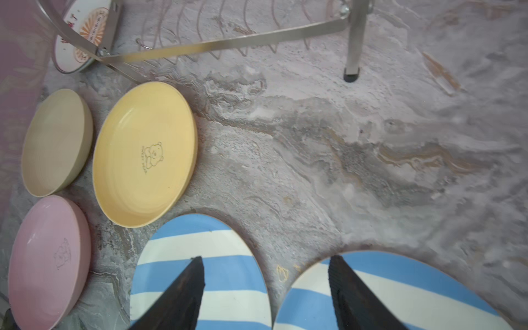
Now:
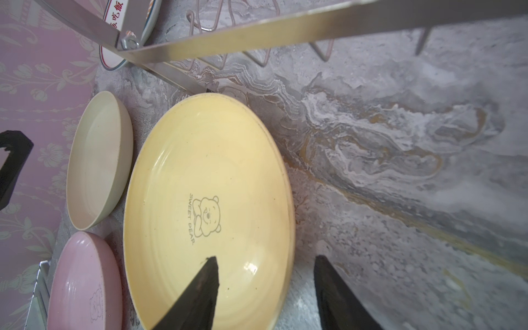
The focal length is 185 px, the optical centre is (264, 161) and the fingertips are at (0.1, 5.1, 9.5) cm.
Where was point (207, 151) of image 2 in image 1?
[153, 117]
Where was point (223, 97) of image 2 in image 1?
[162, 83]
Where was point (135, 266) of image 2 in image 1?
[104, 196]
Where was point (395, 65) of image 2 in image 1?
[238, 67]
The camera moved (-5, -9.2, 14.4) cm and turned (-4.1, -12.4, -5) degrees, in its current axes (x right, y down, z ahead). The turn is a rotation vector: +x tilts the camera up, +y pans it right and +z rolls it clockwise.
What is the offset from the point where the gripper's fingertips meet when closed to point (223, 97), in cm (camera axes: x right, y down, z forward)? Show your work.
Match in image 1: (162, 83)
Lens distortion: small, but non-square pixels can throw off triangulation
Depth by eye ≈ 14.8 cm
Right of the camera ≈ -3.2 cm
Down from the camera ≈ -4.8 cm
From the fingertips = (right, down, depth) − fingertips = (-3.2, -4.8, 14.8) − (0.1, 5.1, 9.5) = (-3.3, -9.9, 5.3) cm
Is that point where the fingertips would close? no
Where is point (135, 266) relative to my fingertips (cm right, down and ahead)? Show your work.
Match in image 1: (104, 196)
Lens distortion: small
With the camera's turn undone = (104, 196) rotated by (4.1, 12.4, 5) degrees = (163, 168)
Shift in y = 168 − 266 = -98 px
Pixels from centre = 168 − 161 = 7 px
Depth = (focal length × move down − pixels from centre × move ahead) ÷ shift = (185 × (-9.2) − 7 × 14.4) ÷ (-98) = (-1702 − 100.8) ÷ (-98) = -1802.8 ÷ (-98) = 18.4 cm
Right of the camera ≈ -12.8 cm
Down from the camera ≈ 9.7 cm
From the fingertips = (right, down, depth) − fingertips = (-12.8, 9.7, 18.4) − (0.1, 5.1, 9.5) = (-12.9, 4.6, 8.9) cm
Is that point where the fingertips would close? no
